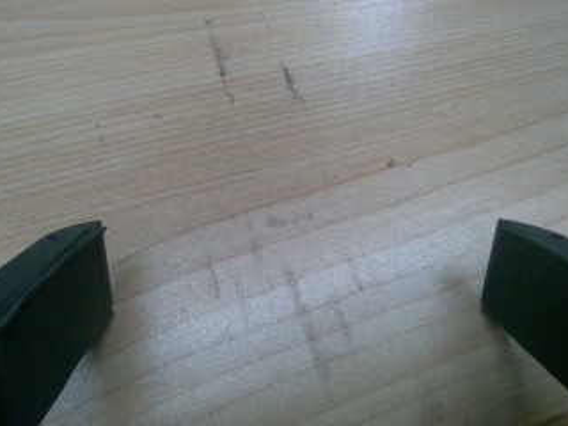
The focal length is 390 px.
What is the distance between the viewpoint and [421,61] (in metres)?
0.139

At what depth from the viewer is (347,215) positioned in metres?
0.111

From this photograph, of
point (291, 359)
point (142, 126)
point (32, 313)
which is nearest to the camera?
point (32, 313)

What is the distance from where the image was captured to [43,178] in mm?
110

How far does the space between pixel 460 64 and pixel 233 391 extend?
0.423 feet

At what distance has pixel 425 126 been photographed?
12.6 centimetres

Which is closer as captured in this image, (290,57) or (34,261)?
(34,261)

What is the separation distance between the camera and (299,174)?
11.6 centimetres

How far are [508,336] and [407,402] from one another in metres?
0.031

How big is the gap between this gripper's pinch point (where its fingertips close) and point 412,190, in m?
0.039

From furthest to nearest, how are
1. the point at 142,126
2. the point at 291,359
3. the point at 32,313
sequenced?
the point at 142,126
the point at 291,359
the point at 32,313

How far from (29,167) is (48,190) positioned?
11 mm

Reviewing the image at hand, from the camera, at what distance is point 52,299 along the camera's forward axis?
0.064 meters

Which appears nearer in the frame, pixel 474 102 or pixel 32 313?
pixel 32 313

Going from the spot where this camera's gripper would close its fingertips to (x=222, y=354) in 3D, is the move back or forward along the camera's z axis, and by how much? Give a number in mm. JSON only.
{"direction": "back", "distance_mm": 22}

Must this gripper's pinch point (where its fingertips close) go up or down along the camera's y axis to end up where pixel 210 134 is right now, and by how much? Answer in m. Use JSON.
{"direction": "up", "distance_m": 0.032}

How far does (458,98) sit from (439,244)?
0.055 meters

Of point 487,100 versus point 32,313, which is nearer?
point 32,313

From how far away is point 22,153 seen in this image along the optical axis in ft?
0.371

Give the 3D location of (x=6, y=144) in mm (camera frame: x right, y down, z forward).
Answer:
(-87, -21, 114)

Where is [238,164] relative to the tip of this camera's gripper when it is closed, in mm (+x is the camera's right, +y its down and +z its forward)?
(-15, -22, 2)

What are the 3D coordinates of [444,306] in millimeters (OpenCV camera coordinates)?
(41, 24, 101)

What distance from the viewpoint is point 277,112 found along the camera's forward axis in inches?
4.94

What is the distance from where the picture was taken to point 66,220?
0.105 meters

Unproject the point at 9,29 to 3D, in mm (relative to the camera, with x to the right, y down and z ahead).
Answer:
(-103, -69, 136)

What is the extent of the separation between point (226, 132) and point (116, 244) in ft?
0.156

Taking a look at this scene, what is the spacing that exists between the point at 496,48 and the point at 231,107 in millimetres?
98
